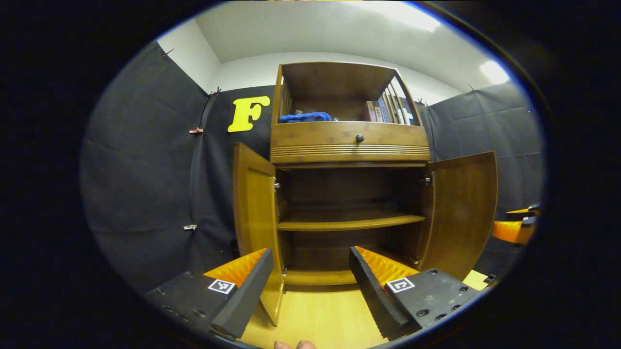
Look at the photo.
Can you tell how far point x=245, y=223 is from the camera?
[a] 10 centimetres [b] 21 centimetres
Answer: b
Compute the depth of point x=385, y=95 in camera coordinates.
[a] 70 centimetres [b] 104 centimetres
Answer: a
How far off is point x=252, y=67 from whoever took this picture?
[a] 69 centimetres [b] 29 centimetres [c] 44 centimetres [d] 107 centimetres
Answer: d
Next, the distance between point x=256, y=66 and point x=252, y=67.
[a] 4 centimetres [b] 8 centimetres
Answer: a
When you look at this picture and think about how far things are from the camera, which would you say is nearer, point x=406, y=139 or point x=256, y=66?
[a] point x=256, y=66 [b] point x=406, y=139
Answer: b
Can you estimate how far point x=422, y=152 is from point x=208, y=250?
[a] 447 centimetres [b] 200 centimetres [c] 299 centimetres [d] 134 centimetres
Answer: d
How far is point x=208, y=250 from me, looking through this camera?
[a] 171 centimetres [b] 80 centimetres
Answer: b
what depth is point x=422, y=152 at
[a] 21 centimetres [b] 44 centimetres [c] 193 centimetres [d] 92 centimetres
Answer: b
